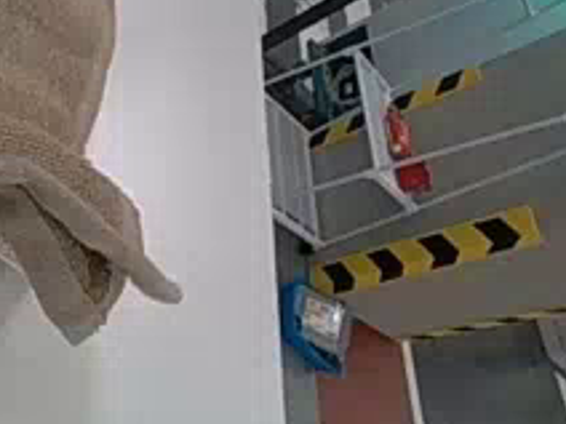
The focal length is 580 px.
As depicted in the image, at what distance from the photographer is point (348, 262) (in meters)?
2.239

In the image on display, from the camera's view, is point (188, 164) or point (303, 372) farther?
point (303, 372)

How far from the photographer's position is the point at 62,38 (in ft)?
0.999

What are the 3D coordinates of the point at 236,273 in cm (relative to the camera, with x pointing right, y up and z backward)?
(-3.4, -4.2, -40.5)

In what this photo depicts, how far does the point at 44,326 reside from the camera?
0.262 meters

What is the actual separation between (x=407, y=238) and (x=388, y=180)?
324 millimetres

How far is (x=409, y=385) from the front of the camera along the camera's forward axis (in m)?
2.936

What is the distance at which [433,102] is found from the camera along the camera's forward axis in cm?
231.5

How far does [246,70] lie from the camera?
52.2cm

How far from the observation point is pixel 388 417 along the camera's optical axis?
2.645 metres

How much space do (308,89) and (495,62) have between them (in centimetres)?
83.4

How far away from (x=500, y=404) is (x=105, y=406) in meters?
4.311

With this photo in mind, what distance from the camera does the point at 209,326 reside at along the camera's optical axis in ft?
1.191

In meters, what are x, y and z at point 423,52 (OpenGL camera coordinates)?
(0.556, 0.654, -2.438)

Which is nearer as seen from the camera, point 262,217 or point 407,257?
point 262,217

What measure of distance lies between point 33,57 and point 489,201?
192.5 cm

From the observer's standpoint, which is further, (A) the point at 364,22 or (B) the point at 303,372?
(A) the point at 364,22

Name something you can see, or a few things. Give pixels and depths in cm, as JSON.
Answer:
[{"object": "towel", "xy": [12, 4], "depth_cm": 27.7}]
